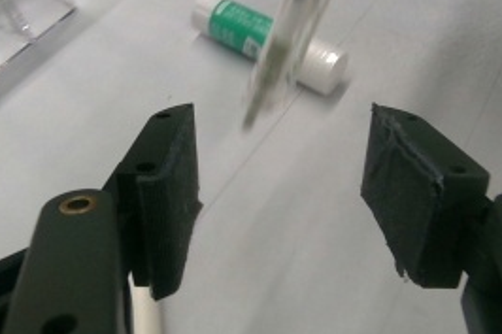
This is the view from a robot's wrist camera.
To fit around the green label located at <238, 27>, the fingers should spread 2.4 centimeters.
